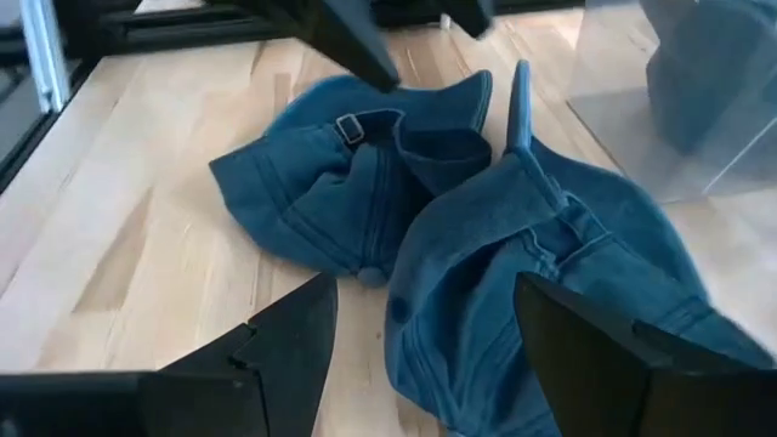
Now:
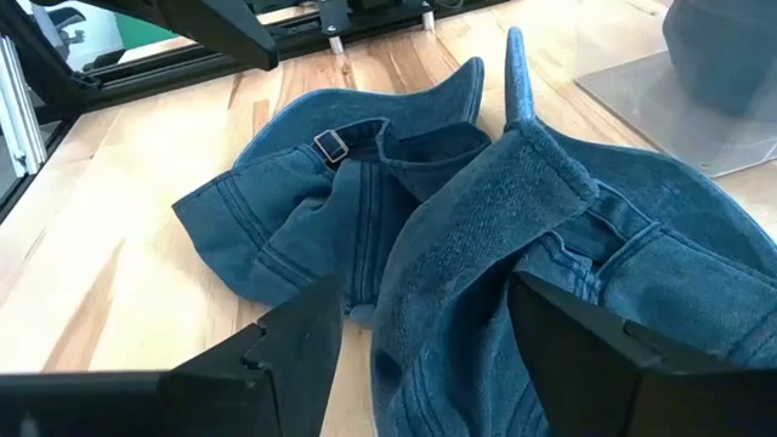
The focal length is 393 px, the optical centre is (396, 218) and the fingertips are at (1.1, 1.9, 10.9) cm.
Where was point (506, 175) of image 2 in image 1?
[503, 188]
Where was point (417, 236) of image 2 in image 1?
[428, 223]
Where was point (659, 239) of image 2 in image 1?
[610, 246]
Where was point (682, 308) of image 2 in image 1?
[617, 299]
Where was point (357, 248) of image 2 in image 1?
[369, 219]
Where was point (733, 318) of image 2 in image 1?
[650, 310]
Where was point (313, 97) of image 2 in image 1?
[337, 81]
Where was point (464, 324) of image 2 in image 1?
[454, 290]
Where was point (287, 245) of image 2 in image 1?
[309, 210]
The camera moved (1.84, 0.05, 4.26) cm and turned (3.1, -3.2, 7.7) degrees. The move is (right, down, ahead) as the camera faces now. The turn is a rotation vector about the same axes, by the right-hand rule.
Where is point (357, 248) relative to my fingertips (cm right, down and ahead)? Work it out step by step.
Same point in image 1: (369, 219)
Lens distortion: small
With the camera's turn undone = (369, 219) rotated by (-3.1, 3.2, -7.7) degrees = (393, 242)
Shift in x = 393 − 357 = 36 px
Pixels from centre = 393 − 396 = -3 px
Depth = (focal length × move right − pixels from centre × move ahead) ÷ shift = (393 × 1.84 − (-3) × 4.26) ÷ 36 = (723.12 − (-12.78)) ÷ 36 = 735.9 ÷ 36 = 20.4 cm
Right of the camera = (x − centre x) × depth ÷ focal length = (357 − 396) × 20.4 ÷ 393 = -2.0 cm
Down from the camera = (y − centre y) × depth ÷ focal length = (248 − 218) × 20.4 ÷ 393 = 1.6 cm
From the fingertips = (right, down, depth) − fingertips = (-2.0, 1.6, 20.4) − (1.1, 1.9, 10.9) = (-3.1, -0.3, 9.5) cm
Between the fingers? no
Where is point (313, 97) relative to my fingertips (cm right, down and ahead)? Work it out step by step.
Same point in image 1: (337, 81)
Lens distortion: small
With the camera's turn undone = (337, 81) rotated by (-3.1, 3.2, -7.7) degrees = (344, 113)
Shift in x = 344 − 313 = 31 px
Pixels from centre = 344 − 396 = -52 px
Depth = (focal length × move right − pixels from centre × move ahead) ÷ shift = (393 × 1.84 − (-52) × 4.26) ÷ 31 = (723.12 − (-221.52)) ÷ 31 = 944.64 ÷ 31 = 30.5 cm
Right of the camera = (x − centre x) × depth ÷ focal length = (313 − 396) × 30.5 ÷ 393 = -6.4 cm
Down from the camera = (y − centre y) × depth ÷ focal length = (97 − 218) × 30.5 ÷ 393 = -9.4 cm
From the fingertips = (right, down, depth) − fingertips = (-6.4, -9.4, 30.5) − (1.1, 1.9, 10.9) = (-7.5, -11.3, 19.6) cm
Between the fingers? no
